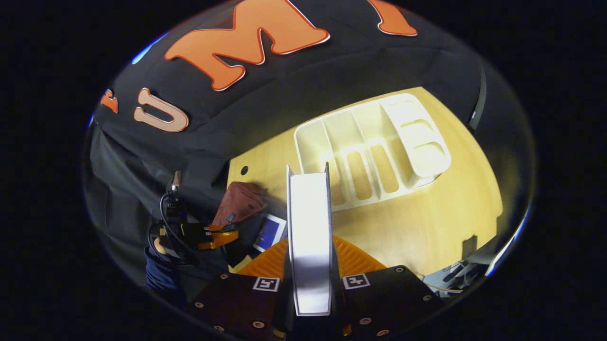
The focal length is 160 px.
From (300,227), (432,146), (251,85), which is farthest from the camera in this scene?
(251,85)

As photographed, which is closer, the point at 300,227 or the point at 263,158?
the point at 300,227

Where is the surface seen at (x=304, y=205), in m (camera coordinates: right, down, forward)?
(0.000, 0.028, 0.120)

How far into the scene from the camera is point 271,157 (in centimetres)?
66.1

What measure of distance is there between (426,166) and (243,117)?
1.894 ft

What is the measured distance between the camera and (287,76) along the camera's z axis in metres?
0.341

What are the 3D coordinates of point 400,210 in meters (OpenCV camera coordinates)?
(0.280, 0.119, 0.367)

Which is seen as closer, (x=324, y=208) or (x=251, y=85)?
(x=324, y=208)

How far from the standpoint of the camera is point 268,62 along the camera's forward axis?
28.0 centimetres

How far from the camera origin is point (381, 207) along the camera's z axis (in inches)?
15.58

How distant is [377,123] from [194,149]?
0.807 meters

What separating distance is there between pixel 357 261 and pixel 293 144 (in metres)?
0.595

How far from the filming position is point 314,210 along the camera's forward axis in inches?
4.65

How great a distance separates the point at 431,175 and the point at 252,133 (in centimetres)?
63.2

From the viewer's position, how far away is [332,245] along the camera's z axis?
0.360 feet

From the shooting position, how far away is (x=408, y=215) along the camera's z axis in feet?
1.150

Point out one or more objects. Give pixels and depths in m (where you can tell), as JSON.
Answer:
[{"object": "dark sleeve", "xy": [163, 269]}, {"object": "bookshelf", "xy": [304, 141], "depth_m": 0.425}, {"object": "table", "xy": [427, 213], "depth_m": 0.316}, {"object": "blue book", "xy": [271, 232], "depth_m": 0.469}, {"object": "white book", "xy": [309, 227], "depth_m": 0.114}]

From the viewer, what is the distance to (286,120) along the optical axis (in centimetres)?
55.9
